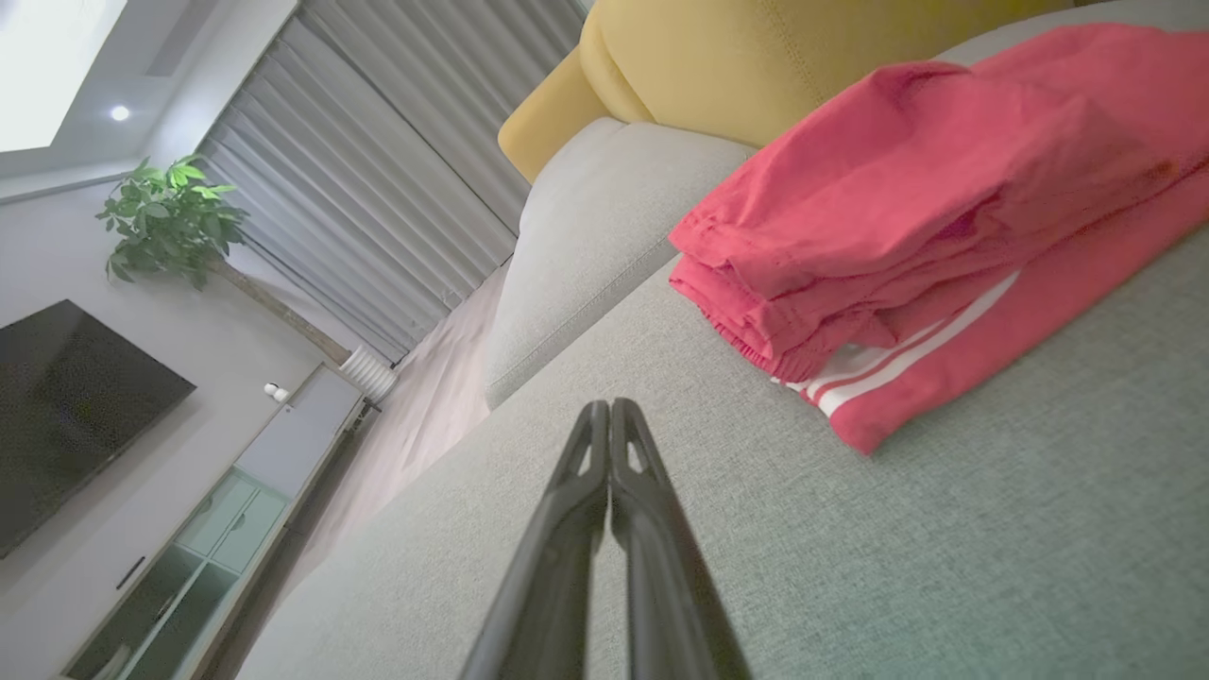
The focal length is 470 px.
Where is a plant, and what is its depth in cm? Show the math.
Location: (171, 217)
Opposite edges: (119, 279), (210, 182)
Span in pixels = sqrt((210 - 119)^2 + (279 - 182)^2) = 133 px
Real span ≈ 80.1 cm
Distance from the camera = focal length * real span / span in pixels = 470 * 80.1 / 133 = 283.1 cm
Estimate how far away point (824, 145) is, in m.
0.209
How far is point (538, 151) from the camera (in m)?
2.686
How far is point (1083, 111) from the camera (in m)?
0.141
